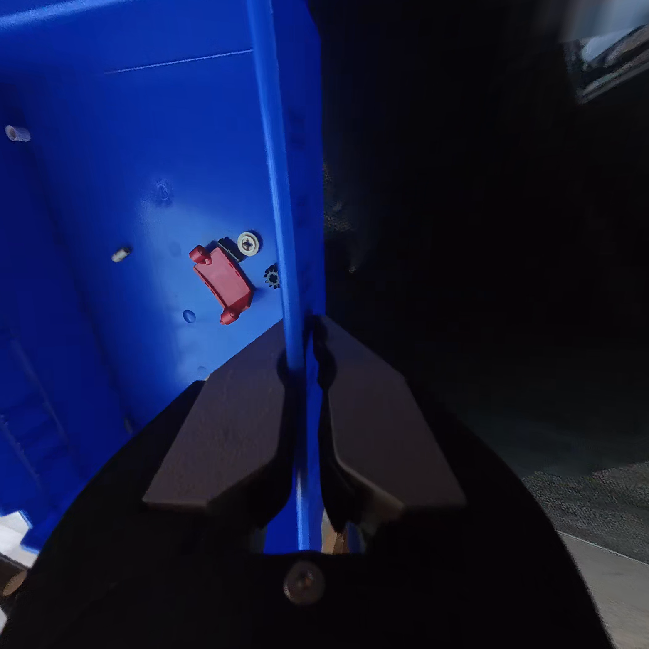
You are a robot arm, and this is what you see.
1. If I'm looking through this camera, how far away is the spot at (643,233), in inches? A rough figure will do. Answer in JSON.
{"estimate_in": 7}
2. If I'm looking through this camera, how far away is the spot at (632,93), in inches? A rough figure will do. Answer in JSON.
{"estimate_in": 7}
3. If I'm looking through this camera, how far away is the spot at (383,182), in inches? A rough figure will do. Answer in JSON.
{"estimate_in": 8}
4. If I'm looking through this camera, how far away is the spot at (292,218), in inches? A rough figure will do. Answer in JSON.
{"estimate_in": 4}
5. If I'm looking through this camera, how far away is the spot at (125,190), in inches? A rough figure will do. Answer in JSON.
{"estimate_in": 8}
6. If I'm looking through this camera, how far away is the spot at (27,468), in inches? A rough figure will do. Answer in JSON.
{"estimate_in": 8}
